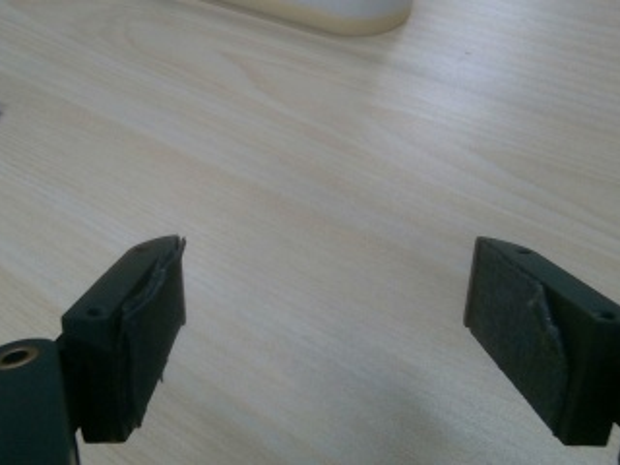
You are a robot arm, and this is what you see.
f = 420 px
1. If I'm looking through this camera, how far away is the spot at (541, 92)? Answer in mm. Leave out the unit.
205
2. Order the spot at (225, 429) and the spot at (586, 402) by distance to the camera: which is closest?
spot at (586, 402)
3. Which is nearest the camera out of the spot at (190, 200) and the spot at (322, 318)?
spot at (322, 318)
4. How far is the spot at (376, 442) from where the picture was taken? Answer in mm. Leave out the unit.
121
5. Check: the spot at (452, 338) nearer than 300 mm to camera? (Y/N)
Y
